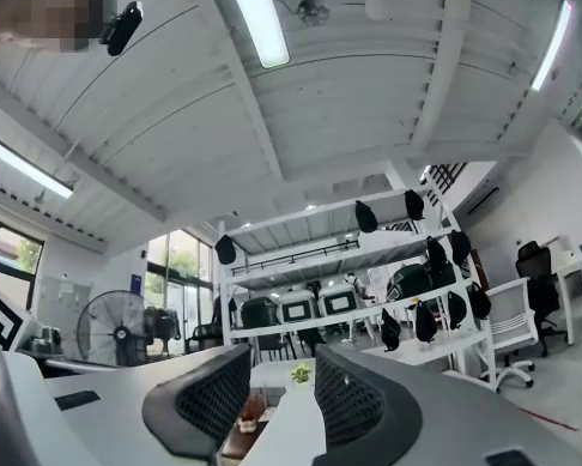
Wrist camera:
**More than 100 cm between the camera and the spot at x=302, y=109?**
Yep

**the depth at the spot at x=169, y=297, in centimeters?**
Roughly 424.9 cm

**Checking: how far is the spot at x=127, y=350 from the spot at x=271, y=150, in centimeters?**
Roughly 235.1 cm

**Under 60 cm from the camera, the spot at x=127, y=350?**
Nope

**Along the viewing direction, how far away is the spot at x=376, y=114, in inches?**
Roughly 72.3 in

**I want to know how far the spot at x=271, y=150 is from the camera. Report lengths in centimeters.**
Roughly 186.2 cm

